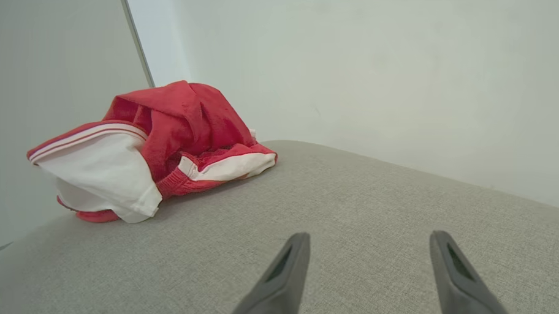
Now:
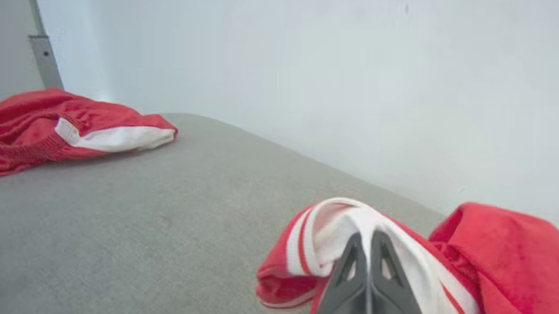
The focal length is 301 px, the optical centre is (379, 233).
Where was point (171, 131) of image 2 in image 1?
[272, 155]
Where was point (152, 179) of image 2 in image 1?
[263, 202]
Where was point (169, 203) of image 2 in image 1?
[283, 224]
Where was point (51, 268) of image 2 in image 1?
[187, 297]
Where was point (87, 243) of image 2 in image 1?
[217, 270]
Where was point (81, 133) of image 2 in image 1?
[199, 168]
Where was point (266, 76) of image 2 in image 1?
[347, 92]
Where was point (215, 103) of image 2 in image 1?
[301, 127]
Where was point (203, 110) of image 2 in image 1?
[291, 135]
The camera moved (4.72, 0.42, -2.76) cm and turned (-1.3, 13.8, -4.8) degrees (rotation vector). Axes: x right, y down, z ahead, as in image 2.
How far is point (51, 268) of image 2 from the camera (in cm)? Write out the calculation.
Match in image 1: (187, 297)
Lens distortion: too large to triangulate
Depth ~ 22.6 cm
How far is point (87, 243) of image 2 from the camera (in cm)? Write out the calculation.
Match in image 1: (217, 270)
Lens distortion: too large to triangulate
Depth ~ 24.9 cm
